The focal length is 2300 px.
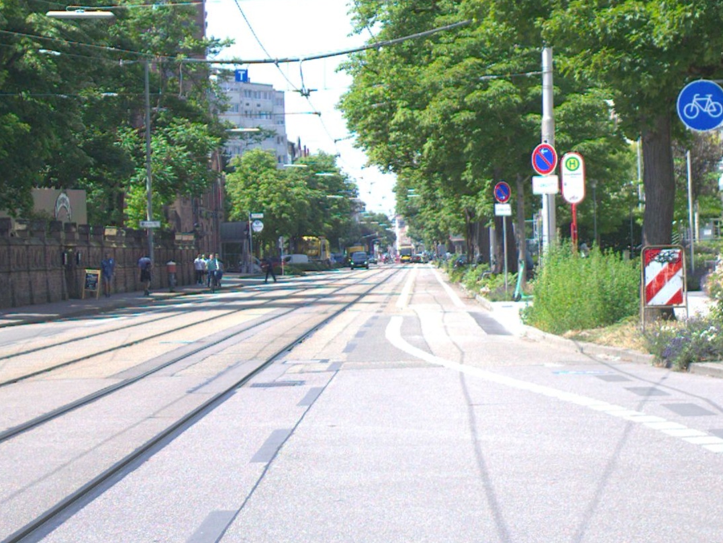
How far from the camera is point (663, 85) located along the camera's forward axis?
27.4 meters

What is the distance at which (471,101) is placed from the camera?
215ft

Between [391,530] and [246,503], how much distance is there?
194 cm

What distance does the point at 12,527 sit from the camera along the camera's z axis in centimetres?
1307

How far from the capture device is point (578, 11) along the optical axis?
27486 mm

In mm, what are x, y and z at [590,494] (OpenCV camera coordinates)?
(1360, 1313, 13698)

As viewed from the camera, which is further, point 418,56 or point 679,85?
point 418,56

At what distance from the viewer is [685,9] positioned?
26666mm

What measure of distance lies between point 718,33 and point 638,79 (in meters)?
1.56

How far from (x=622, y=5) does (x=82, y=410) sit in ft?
35.2

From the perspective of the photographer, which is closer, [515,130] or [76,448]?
[76,448]

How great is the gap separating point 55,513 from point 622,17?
1538 cm

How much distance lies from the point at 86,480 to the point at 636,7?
650 inches

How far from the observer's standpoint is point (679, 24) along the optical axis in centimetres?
2715

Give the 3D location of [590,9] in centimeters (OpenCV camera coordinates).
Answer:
(273, -311, 2754)

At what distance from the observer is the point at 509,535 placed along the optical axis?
11997 mm

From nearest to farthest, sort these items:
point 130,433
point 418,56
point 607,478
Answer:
point 607,478 → point 130,433 → point 418,56

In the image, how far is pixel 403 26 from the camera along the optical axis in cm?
7178

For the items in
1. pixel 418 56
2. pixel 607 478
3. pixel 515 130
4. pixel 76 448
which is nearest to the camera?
pixel 607 478

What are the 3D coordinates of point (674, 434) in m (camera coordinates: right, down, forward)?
(2.42, 1.25, 17.85)

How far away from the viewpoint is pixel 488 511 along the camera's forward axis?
43.1 feet

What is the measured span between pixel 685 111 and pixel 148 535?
2066 centimetres

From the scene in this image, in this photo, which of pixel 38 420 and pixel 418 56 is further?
pixel 418 56
